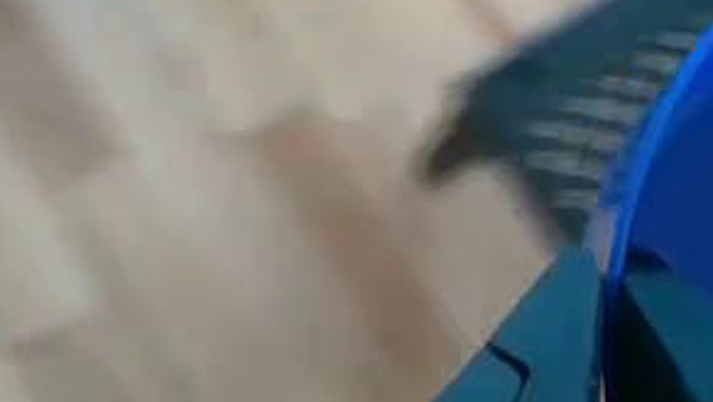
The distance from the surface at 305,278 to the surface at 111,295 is 8.3 centimeters.
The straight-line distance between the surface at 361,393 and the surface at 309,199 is 9.4 centimeters.
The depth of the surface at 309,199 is 39.8 centimeters.
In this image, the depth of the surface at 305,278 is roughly 39.1 centimeters.
